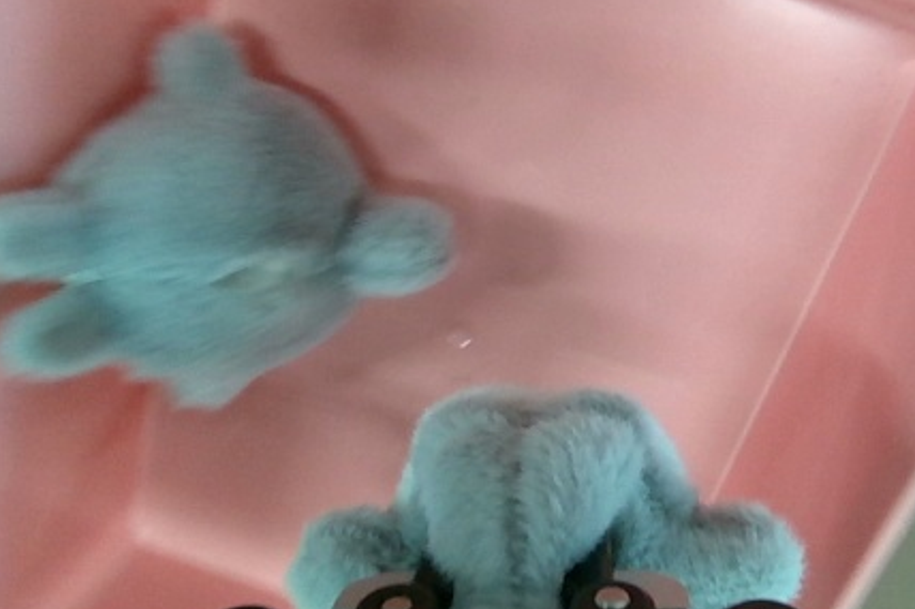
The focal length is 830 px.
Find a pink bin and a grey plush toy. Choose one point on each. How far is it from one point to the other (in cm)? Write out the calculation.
Pink bin: pixel (770, 172), depth ≈ 26.4 cm
Grey plush toy: pixel (214, 231), depth ≈ 21.5 cm
Gap in the image plane ≈ 15.7 cm
Depth gap = 26.4 - 21.5 = 4.9 cm
Total distance = sqrt(gap in the image plane^2 + depth gap^2) = sqrt(15.7^2 + 4.9^2) = 16.4 cm
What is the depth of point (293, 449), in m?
0.32
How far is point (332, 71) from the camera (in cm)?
26.9
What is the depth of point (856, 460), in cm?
21.6
